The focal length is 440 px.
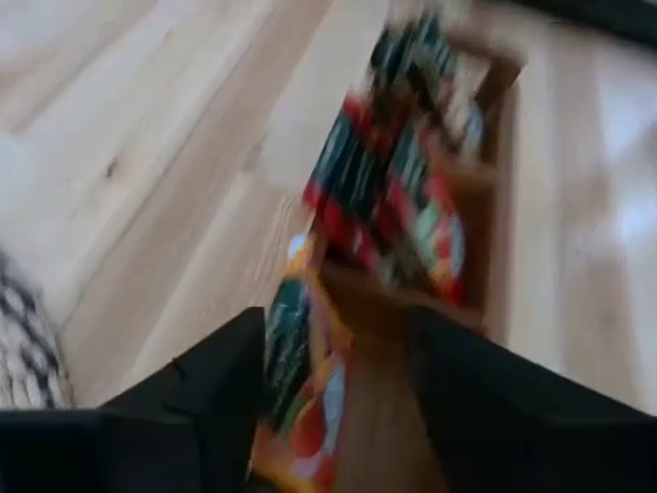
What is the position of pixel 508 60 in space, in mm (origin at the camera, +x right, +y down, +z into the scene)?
(96, -100, 244)

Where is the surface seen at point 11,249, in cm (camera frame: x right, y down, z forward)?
(-13.8, 0.1, 18.3)

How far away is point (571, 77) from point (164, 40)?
12.55 inches

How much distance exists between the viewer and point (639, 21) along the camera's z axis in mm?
427

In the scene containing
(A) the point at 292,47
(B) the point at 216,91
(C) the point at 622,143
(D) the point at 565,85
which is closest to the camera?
(B) the point at 216,91

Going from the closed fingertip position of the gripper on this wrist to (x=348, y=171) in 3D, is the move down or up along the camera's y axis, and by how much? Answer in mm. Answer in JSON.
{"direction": "up", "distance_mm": 48}

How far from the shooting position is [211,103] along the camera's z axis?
0.262 m

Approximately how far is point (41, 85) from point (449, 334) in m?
0.263

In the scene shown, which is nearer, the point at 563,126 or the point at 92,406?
the point at 92,406

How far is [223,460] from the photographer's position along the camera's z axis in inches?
2.70

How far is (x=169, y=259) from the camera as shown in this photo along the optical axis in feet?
0.651

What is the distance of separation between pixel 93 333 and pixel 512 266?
8.19 inches

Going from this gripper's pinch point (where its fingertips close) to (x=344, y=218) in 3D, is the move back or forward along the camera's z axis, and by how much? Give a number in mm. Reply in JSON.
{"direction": "forward", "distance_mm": 44}

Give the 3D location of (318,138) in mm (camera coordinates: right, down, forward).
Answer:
(-7, -64, 265)

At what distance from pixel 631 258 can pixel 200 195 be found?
249mm

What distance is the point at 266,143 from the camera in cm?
25.3

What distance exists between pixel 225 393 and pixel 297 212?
0.552 ft

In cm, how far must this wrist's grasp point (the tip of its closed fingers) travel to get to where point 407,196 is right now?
6.6

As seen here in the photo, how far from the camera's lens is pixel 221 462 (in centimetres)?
6.7

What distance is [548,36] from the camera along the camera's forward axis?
0.406 meters

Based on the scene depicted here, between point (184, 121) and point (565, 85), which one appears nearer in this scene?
point (184, 121)

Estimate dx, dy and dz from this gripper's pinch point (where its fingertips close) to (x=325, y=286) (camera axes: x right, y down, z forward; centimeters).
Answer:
(-0.4, -0.6, 4.9)

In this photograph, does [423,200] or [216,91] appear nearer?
[423,200]

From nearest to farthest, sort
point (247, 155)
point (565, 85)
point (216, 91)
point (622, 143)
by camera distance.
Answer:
point (247, 155) < point (216, 91) < point (622, 143) < point (565, 85)

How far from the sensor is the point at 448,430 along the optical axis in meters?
0.085

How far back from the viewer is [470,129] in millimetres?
220

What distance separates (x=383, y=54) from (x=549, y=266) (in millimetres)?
145
